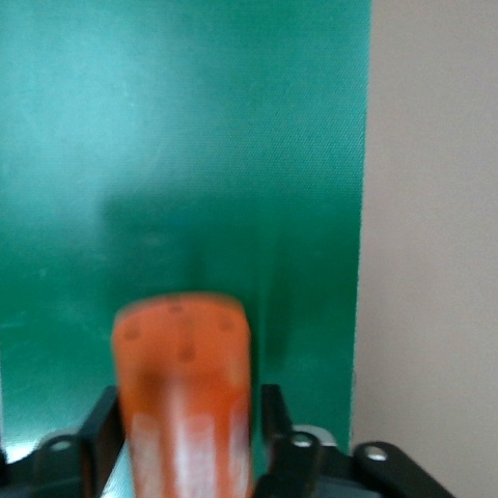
Query: Hey, is the orange cylinder at (183, 393) within 9 centimetres of your fingertips right now?
[1] Yes
[2] No
Result: 1
